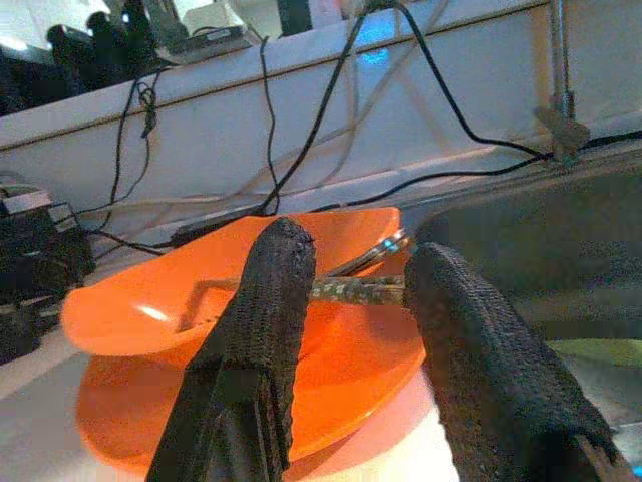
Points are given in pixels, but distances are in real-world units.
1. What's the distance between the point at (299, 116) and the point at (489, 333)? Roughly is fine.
Around 52 centimetres
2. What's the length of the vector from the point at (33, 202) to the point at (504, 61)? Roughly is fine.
Around 65 centimetres
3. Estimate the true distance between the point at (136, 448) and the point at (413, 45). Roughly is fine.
Around 51 centimetres
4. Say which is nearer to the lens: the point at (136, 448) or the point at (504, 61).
The point at (136, 448)
